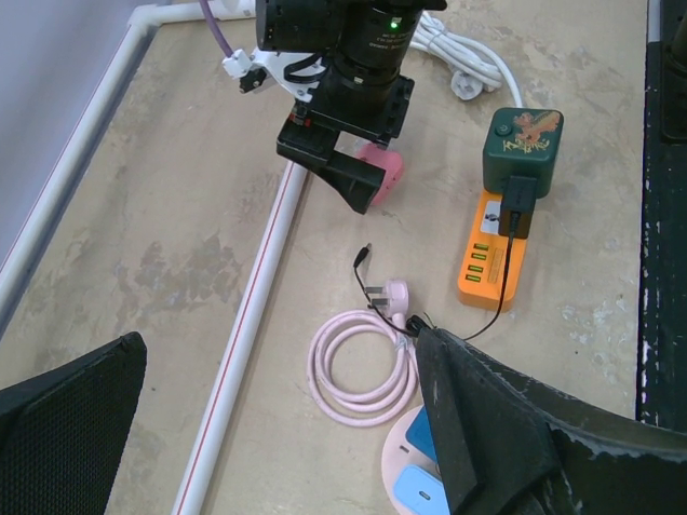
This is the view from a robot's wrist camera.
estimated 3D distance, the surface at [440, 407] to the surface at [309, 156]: 31.4 cm
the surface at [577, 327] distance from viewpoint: 41.0 cm
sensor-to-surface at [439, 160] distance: 51.7 cm
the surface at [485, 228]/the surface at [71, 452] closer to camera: The surface at [71, 452]
